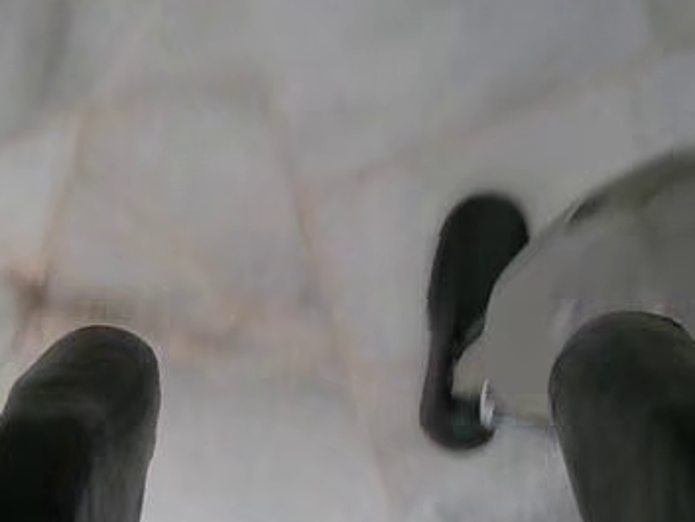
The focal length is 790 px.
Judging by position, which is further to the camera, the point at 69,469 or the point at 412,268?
the point at 412,268

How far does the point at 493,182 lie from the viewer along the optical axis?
0.587 m

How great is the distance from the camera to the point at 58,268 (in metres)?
0.579

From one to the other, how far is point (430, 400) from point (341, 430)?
0.069m

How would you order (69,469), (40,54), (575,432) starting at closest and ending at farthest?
(69,469), (575,432), (40,54)

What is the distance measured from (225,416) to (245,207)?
0.155 metres

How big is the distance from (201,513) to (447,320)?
9.18 inches

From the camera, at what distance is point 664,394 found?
81 mm

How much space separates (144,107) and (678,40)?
0.381m

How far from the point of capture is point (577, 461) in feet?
0.327

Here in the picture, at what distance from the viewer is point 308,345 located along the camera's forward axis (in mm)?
584

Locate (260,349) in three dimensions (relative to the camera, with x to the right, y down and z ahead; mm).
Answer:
(-65, 66, 583)

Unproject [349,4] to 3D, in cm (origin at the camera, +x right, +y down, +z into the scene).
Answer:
(0.0, -17.9, 58.1)

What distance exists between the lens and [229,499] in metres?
0.582

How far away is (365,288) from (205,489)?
19.2 centimetres

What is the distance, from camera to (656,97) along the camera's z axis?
58.9 centimetres

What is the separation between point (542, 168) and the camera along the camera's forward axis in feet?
1.927

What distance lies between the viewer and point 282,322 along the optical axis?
1.915 ft

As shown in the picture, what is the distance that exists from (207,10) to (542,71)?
0.791 ft

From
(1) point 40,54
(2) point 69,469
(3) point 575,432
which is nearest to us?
(2) point 69,469

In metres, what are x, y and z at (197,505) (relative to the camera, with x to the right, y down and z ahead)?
(-0.113, 0.184, 0.582)

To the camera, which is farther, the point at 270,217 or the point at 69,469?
the point at 270,217
